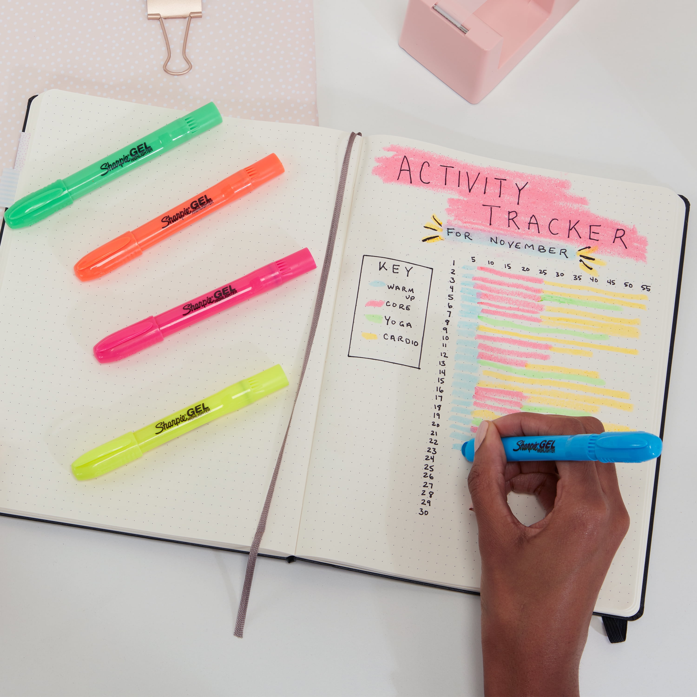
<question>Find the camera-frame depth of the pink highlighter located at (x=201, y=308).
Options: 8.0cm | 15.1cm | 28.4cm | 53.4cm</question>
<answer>53.4cm</answer>
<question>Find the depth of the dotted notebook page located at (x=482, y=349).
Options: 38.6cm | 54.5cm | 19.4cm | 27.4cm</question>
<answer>54.5cm</answer>
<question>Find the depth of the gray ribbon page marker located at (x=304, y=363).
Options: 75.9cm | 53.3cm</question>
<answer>53.3cm</answer>
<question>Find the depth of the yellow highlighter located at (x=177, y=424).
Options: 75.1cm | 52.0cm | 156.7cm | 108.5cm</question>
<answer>52.0cm</answer>
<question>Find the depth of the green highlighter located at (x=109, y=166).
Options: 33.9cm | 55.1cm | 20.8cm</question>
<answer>55.1cm</answer>
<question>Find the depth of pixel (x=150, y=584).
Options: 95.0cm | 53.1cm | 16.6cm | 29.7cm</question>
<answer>53.1cm</answer>
